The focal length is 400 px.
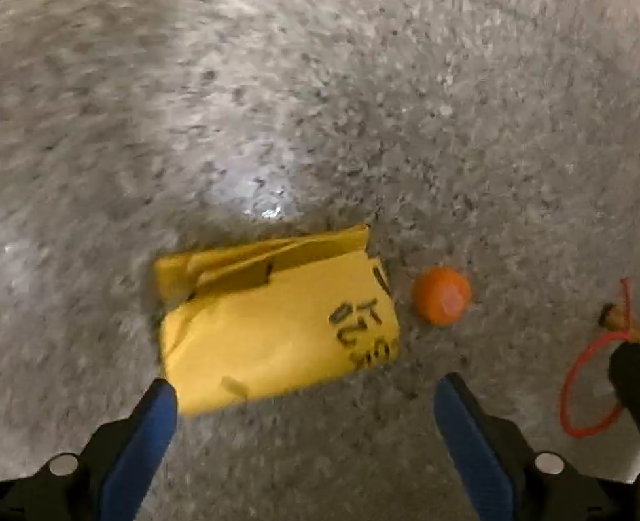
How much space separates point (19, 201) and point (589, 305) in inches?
14.08

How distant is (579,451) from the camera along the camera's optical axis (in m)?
0.33

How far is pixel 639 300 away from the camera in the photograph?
0.30 m

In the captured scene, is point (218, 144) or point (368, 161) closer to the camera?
point (218, 144)

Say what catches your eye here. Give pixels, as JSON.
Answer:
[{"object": "yellow wrapper", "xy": [277, 328]}]

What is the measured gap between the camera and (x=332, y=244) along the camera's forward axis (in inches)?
6.03

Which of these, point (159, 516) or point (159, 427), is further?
point (159, 516)

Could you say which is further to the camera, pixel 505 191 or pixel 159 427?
pixel 505 191

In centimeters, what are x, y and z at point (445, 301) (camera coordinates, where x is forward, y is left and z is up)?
(18.6, -6.0, -1.9)

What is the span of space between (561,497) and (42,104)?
0.19 m

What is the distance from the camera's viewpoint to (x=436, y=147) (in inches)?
7.14

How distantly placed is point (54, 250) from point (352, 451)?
0.607 feet

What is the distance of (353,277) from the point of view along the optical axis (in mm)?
144

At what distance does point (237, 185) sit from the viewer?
154 millimetres

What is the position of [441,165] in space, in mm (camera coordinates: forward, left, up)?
(185, -59, 46)

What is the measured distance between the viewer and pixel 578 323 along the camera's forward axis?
0.26m

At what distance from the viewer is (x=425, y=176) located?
0.18 m

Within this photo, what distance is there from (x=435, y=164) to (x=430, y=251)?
0.139 feet
